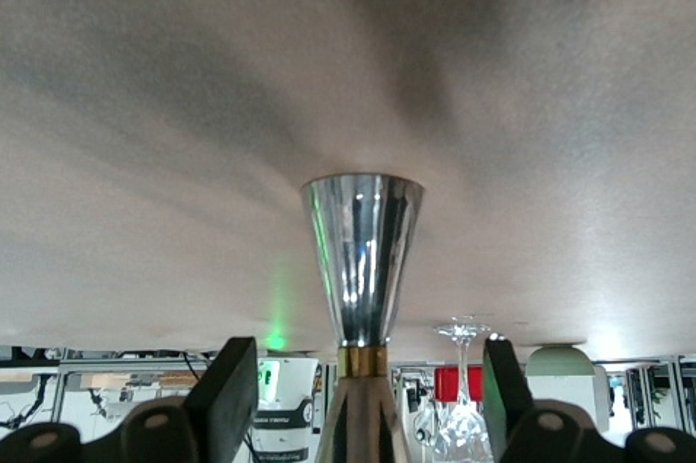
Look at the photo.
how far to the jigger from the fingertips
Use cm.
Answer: 5.0
